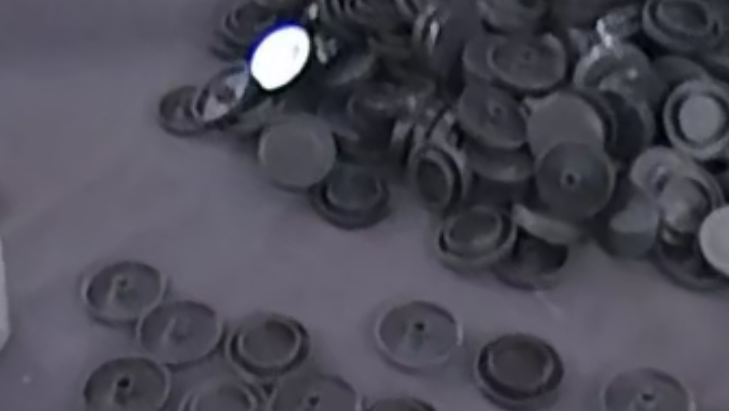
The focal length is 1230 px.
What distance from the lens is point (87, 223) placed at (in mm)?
547

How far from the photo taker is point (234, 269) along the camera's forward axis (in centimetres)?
52.4

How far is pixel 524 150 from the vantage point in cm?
54.1

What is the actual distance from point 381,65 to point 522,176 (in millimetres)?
98

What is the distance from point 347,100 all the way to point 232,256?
3.79 inches

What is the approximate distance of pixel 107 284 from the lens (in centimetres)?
51.6

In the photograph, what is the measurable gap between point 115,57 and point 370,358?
0.248 m

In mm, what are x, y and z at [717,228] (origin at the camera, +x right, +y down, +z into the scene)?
(143, 9, 508)

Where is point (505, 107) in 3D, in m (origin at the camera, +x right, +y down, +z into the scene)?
(0.062, -0.043, 0.547)

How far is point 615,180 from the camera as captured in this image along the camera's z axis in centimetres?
52.0

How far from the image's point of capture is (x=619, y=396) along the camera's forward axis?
0.466 metres

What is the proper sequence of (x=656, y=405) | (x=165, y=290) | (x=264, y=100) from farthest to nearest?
(x=264, y=100) → (x=165, y=290) → (x=656, y=405)

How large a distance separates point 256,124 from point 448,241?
0.112m

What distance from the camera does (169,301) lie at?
0.509 m

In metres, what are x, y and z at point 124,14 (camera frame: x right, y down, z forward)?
(-0.129, -0.103, 0.657)

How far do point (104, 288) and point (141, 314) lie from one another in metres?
0.023

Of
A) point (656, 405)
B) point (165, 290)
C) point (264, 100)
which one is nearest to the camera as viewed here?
point (656, 405)

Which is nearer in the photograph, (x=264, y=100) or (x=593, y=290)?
(x=593, y=290)

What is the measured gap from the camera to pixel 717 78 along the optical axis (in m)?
0.537

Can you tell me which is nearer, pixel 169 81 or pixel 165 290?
pixel 165 290

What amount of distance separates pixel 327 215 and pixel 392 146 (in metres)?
0.043

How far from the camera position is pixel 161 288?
512 mm

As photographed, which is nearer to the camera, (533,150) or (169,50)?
(533,150)
